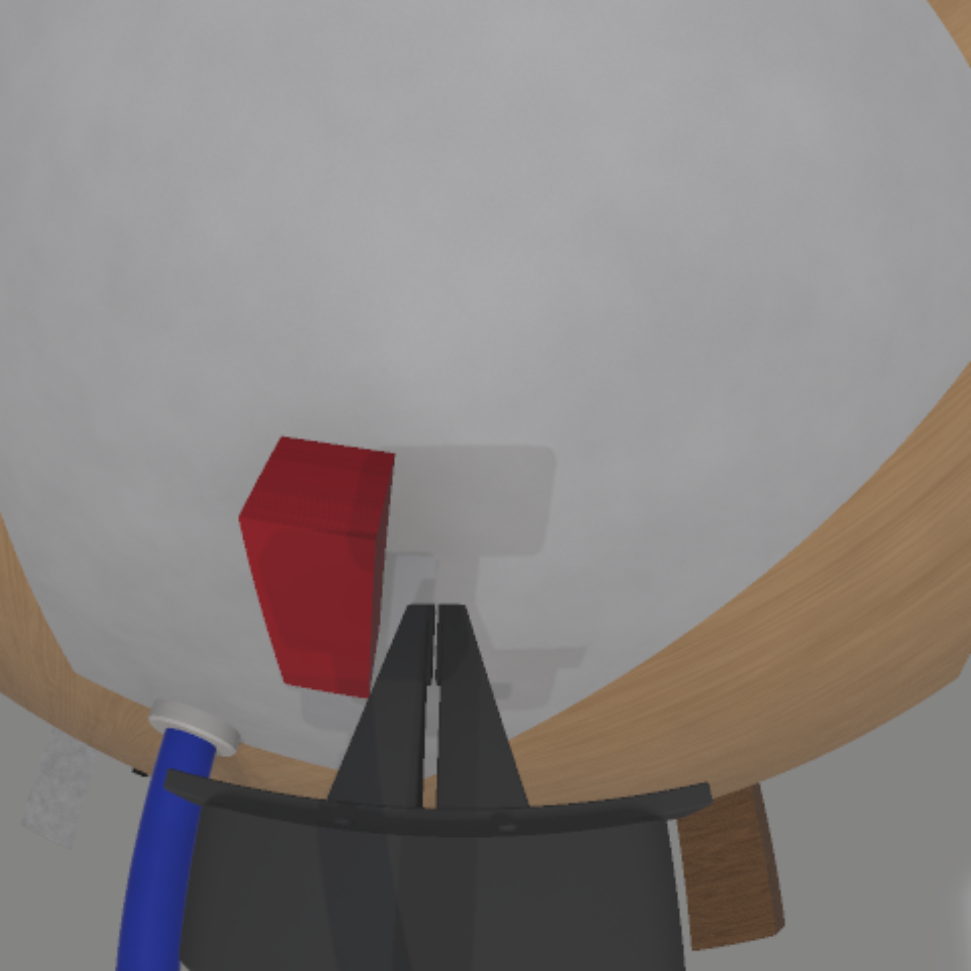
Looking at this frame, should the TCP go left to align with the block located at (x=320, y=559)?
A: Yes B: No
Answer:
A
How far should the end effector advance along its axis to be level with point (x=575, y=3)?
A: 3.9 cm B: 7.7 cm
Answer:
A
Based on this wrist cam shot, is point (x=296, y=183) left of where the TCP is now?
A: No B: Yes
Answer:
B
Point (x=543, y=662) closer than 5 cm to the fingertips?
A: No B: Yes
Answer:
A
